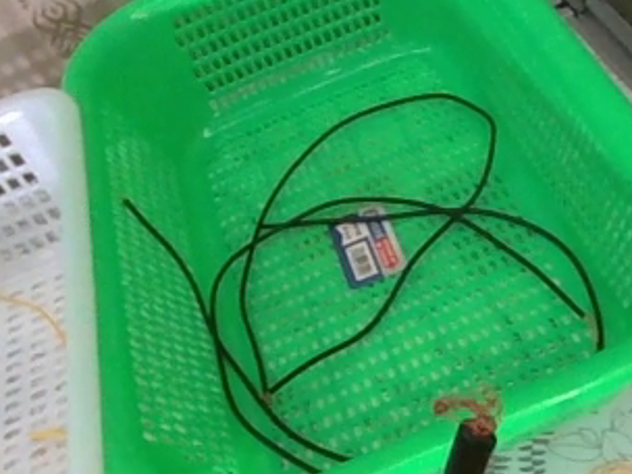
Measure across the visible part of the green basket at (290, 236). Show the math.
Actual span ≈ 25.7 cm
Edges: (97, 323), (621, 89)
Span in the image = √((621 - 97)² + (323 - 89)²) = 574 px
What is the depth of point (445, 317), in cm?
43.3
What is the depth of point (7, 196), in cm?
49.3
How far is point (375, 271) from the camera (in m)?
0.459
